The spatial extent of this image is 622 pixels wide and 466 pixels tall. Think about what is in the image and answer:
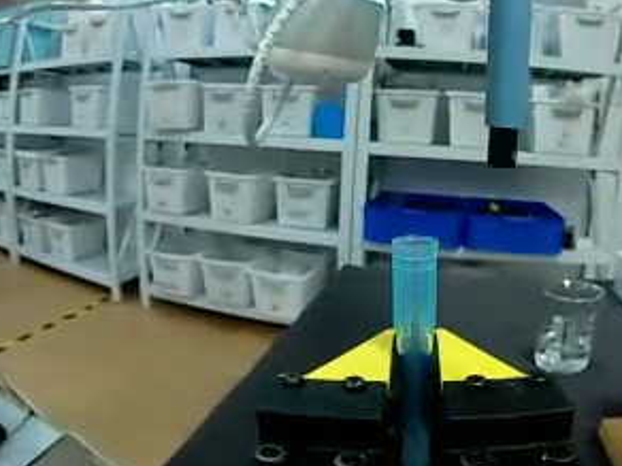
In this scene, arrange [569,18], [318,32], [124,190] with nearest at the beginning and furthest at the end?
[318,32] < [569,18] < [124,190]

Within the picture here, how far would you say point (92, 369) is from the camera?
171.5cm

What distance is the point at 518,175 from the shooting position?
2188 millimetres

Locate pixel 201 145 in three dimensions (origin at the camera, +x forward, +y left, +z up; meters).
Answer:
(2.701, 0.693, 0.515)

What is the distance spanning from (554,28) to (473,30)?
36.8cm

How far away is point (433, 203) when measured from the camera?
7.175 feet

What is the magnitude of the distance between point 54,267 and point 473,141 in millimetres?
2841

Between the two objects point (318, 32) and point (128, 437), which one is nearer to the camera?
point (318, 32)

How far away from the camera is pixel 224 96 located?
2073 millimetres

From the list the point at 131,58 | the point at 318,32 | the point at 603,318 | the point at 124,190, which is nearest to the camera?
the point at 318,32

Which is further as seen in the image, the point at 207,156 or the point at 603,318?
the point at 207,156

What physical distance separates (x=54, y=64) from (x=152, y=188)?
1.186 m

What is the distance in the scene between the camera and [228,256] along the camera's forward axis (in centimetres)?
234.7

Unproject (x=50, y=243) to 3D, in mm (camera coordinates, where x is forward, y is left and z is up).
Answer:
(2688, 1790, -132)

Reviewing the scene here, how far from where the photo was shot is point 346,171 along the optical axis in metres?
1.929

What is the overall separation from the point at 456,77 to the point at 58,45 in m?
2.876

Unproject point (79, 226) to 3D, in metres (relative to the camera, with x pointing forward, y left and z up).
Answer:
(2.665, 1.523, -0.008)

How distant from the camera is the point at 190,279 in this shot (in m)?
2.250

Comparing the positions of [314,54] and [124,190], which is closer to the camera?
[314,54]

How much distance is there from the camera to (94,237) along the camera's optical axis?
110.22 inches

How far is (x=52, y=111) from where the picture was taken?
2.588 metres

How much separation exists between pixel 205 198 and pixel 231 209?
27.8cm

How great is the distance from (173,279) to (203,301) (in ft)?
0.641
